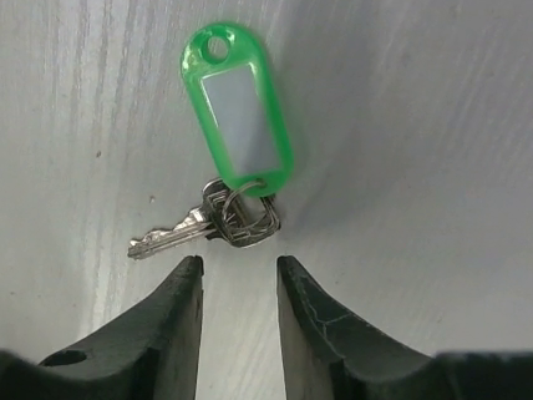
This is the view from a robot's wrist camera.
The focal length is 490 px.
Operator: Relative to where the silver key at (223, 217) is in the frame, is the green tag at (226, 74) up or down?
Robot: up
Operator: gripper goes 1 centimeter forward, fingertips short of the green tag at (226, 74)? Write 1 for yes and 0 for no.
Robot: 1
